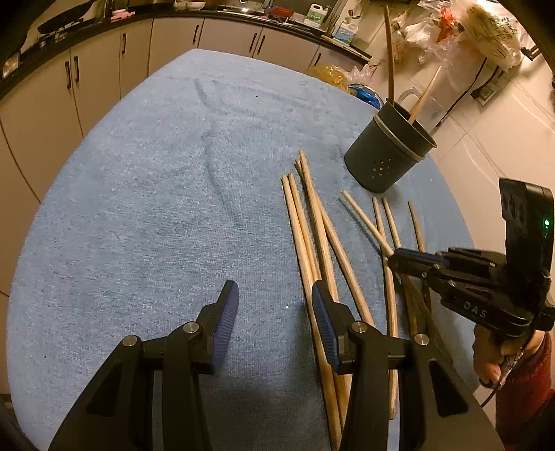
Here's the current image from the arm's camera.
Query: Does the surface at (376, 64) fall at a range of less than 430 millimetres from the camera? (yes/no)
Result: no
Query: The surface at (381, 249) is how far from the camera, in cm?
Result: 19.9 centimetres
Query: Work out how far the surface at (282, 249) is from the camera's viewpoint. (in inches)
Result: 6.3 inches
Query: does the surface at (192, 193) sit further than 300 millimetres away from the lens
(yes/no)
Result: no
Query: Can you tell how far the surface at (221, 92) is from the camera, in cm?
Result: 25.2 centimetres
